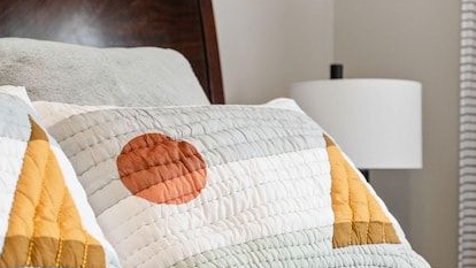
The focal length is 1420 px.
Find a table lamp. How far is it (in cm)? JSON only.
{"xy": [367, 117], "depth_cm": 347.9}
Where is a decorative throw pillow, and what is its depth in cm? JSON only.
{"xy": [233, 209], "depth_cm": 229.9}
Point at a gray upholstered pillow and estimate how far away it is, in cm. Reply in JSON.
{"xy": [69, 71], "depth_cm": 262.1}
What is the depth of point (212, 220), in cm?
227.6
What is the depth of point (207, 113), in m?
2.397
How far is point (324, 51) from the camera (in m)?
4.195
